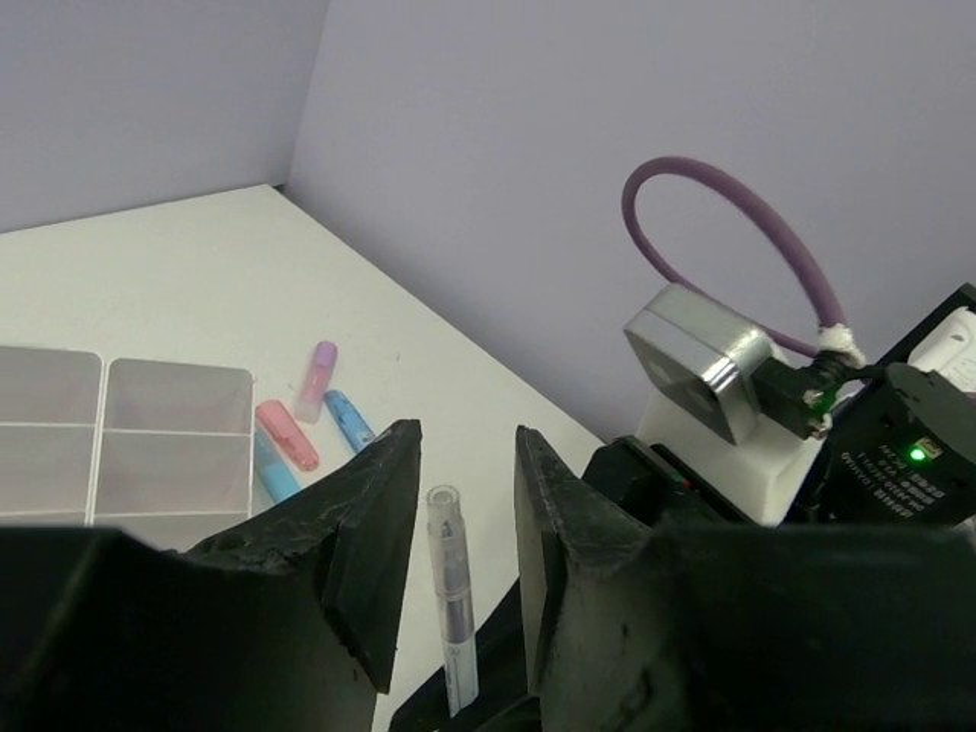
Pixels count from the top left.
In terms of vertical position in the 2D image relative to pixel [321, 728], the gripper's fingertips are further up.
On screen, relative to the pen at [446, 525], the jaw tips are higher.
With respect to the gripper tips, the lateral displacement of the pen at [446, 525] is 0.4 centimeters left.
